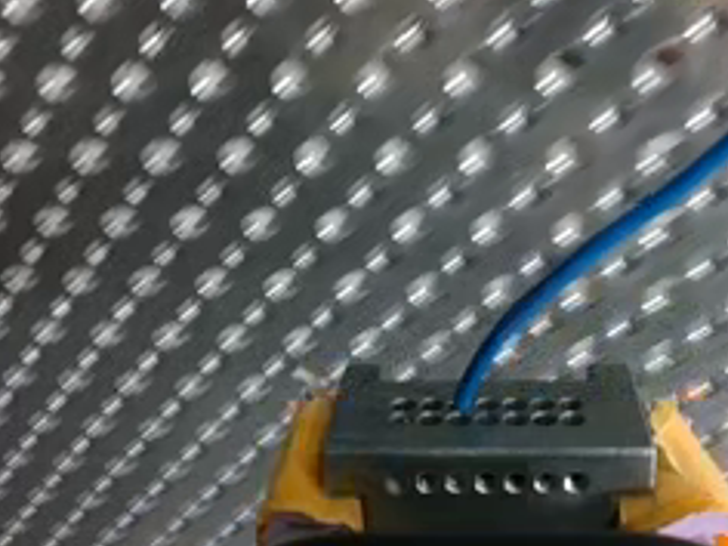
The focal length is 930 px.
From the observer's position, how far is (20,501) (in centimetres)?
36.4

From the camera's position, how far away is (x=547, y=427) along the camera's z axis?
0.113 metres

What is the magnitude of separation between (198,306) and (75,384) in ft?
0.213

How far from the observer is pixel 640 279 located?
223 mm

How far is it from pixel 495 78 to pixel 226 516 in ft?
0.657

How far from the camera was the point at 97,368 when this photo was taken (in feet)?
0.994

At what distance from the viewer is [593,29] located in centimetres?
19.0

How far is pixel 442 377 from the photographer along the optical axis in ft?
0.862

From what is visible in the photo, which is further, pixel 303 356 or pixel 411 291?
pixel 303 356

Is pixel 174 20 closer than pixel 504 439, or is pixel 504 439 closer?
pixel 504 439

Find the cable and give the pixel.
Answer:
(680,189)

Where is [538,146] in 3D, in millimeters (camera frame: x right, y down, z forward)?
(40, -29, 209)

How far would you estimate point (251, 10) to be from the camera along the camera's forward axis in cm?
21.1

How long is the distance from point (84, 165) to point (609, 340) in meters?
0.143

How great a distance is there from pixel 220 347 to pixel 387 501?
0.562ft

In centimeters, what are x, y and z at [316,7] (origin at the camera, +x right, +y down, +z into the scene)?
(-1.0, -5.7, 20.5)

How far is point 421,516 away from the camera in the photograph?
0.115 m

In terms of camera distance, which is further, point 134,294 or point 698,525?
point 134,294
